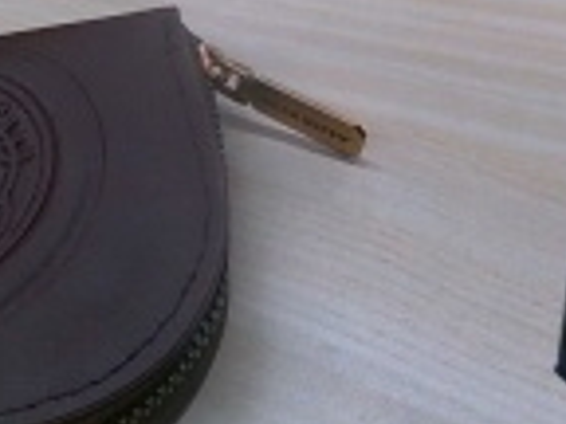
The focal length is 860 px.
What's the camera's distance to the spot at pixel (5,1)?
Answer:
20.5 centimetres
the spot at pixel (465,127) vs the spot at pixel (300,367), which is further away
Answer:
The spot at pixel (465,127)
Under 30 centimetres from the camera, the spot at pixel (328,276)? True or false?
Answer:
True
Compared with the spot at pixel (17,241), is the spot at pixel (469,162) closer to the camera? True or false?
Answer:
False
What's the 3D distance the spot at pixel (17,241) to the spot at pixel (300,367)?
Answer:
5.3 centimetres
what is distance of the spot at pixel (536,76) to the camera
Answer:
17.7 centimetres
